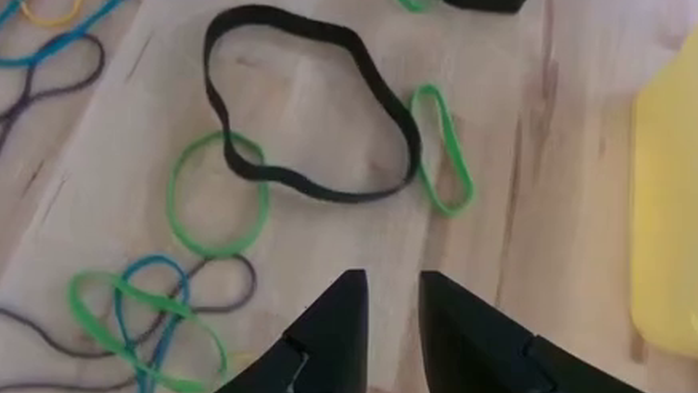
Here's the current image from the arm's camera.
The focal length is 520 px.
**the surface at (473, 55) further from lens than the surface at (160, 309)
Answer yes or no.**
Yes.

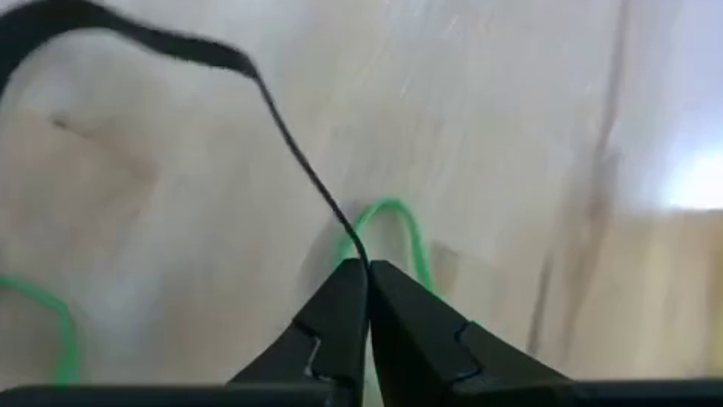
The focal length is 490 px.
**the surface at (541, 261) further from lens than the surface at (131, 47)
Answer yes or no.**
Yes.

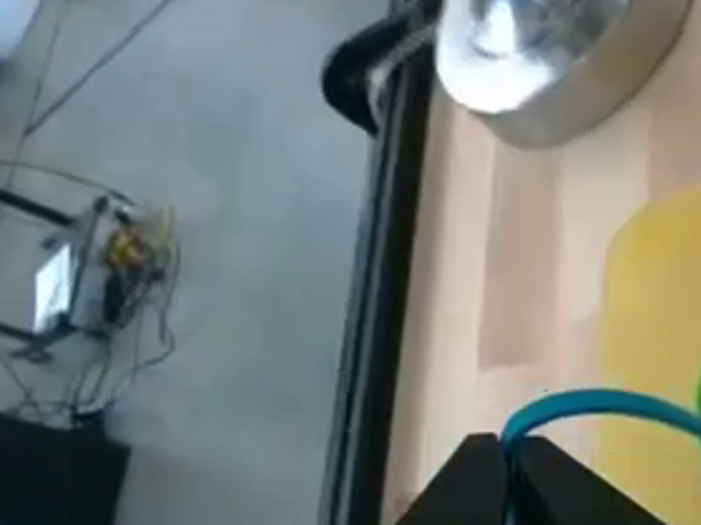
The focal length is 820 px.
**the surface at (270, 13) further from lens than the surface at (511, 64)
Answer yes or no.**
Yes.

